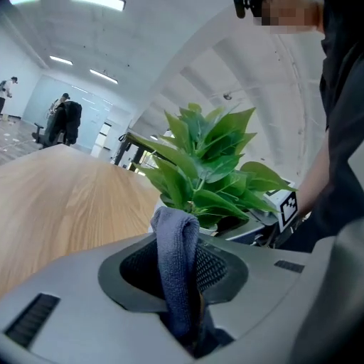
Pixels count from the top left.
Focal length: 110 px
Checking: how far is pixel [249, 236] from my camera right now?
14.8 cm.

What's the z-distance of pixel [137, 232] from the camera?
19.6 cm.

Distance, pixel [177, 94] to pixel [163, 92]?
60.1 cm.

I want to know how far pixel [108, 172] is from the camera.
44.0 cm.

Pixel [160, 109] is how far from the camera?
477.7 cm.

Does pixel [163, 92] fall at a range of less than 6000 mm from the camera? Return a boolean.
True

